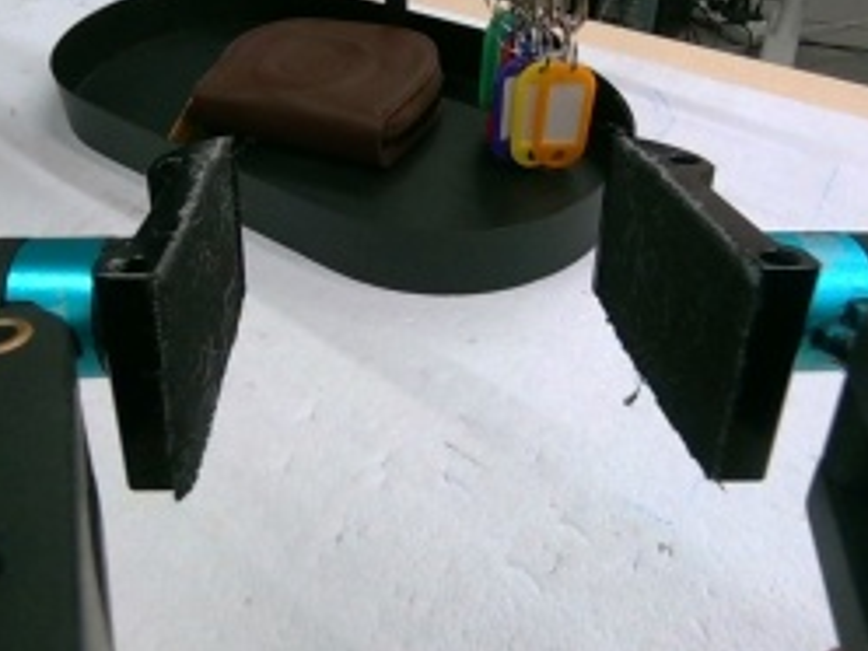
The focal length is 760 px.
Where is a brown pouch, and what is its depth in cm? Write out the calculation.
Location: (320, 85)
Edges: (218, 61), (438, 106)
Span in the image = sqrt((438 - 218)^2 + (106 - 61)^2) = 225 px
Real span ≈ 10.9 cm
Depth = focal length * real span / span in the image = 760 * 10.9 / 225 = 36.8 cm
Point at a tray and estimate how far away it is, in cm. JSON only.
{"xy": [425, 204], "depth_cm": 31.6}
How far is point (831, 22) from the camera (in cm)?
183.3
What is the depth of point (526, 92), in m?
0.30
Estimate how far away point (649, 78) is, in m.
0.39
